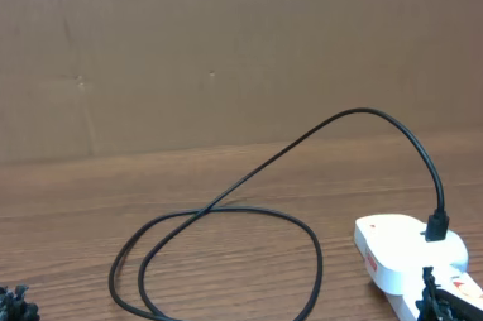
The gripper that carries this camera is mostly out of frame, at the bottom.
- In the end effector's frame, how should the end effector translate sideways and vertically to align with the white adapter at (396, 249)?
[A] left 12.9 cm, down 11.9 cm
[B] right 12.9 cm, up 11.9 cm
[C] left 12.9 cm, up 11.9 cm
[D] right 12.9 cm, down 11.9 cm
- D
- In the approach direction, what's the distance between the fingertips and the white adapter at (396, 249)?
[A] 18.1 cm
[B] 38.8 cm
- A
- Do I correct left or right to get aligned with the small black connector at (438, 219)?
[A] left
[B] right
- B
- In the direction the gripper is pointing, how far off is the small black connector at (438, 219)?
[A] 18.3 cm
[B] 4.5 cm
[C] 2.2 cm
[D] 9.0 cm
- A
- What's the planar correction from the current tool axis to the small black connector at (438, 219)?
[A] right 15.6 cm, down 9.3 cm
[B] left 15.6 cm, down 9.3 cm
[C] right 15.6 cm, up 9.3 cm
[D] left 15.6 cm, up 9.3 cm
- A
